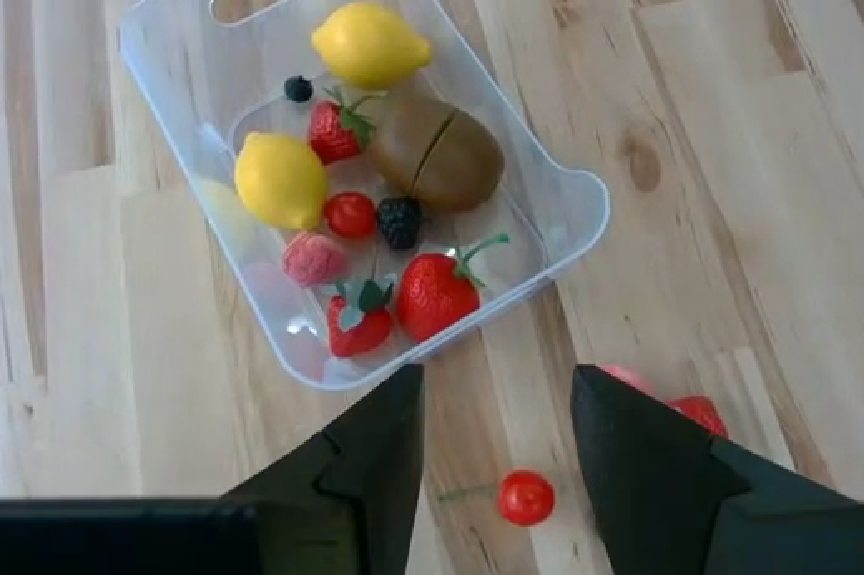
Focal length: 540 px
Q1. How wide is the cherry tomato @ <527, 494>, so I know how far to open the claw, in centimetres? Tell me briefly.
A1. The cherry tomato @ <527, 494> measures 2.4 cm across.

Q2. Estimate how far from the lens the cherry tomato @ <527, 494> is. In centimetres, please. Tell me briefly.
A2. The cherry tomato @ <527, 494> appears at a camera distance of 23.4 cm.

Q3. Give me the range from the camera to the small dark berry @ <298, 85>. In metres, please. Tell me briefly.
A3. The small dark berry @ <298, 85> sits 0.293 m from the camera.

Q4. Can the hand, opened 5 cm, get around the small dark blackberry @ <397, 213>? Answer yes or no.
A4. Yes.

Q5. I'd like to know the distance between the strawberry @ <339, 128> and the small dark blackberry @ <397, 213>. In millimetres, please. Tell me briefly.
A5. Between the strawberry @ <339, 128> and the small dark blackberry @ <397, 213>, the distance is 52 mm.

